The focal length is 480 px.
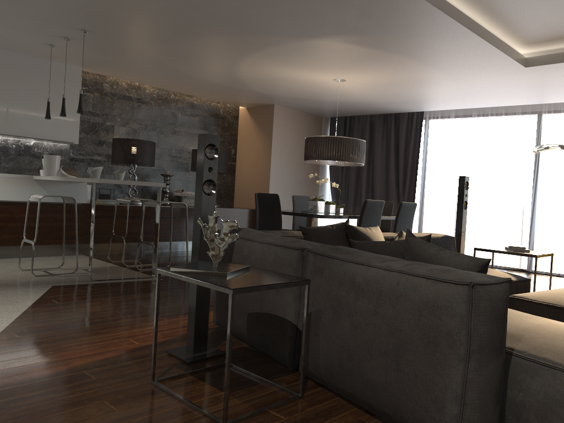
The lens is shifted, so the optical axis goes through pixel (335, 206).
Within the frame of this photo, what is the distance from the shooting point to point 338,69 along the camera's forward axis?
5.82 m

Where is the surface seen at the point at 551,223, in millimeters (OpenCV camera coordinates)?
(3258, 251, 7298)

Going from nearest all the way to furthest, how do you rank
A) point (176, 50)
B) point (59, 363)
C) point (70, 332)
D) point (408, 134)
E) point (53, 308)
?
point (59, 363) → point (70, 332) → point (53, 308) → point (176, 50) → point (408, 134)

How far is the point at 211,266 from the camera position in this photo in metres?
2.37

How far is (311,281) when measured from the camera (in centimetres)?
246

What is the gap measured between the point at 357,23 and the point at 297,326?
9.30 feet

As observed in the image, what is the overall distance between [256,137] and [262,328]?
6.18 m

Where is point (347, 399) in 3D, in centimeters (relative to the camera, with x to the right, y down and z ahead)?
(6, 92, 230)

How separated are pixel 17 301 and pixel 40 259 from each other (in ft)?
7.74

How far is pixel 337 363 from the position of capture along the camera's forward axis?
2236 mm

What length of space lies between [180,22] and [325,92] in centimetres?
291

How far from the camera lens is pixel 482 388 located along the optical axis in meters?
1.77

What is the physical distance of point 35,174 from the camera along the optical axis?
21.2 ft

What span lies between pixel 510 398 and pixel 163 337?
213 cm

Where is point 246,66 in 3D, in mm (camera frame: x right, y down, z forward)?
(-1090, -1719, 5959)

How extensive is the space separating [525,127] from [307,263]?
609cm

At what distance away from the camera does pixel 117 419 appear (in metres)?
1.96

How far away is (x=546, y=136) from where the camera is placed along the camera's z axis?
7.41 m

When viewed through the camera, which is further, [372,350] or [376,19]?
[376,19]

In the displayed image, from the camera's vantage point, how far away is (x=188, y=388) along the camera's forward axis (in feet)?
7.61

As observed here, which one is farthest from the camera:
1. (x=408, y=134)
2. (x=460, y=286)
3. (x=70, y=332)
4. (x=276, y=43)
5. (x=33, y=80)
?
(x=408, y=134)

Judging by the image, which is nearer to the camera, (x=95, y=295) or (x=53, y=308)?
(x=53, y=308)

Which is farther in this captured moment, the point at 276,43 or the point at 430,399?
the point at 276,43
